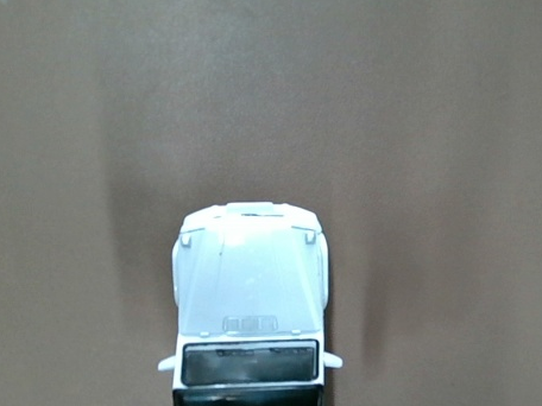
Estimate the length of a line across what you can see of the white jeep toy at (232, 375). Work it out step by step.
Physical span ≈ 4.4 cm
Opposite edges: (172, 375), (325, 375)
Span in pixels = 325 - 172 = 153 px
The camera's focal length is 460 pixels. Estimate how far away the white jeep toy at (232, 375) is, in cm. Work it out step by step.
Distance from the camera = focal length · physical span / span in pixels = 460 · 4.4 / 153 = 13.2 cm
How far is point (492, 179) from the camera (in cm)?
17.1
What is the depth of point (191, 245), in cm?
14.3
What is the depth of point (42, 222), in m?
0.165
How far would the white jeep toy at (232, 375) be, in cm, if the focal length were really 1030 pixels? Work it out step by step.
Distance from the camera = focal length · physical span / span in pixels = 1030 · 4.4 / 153 = 29.6 cm
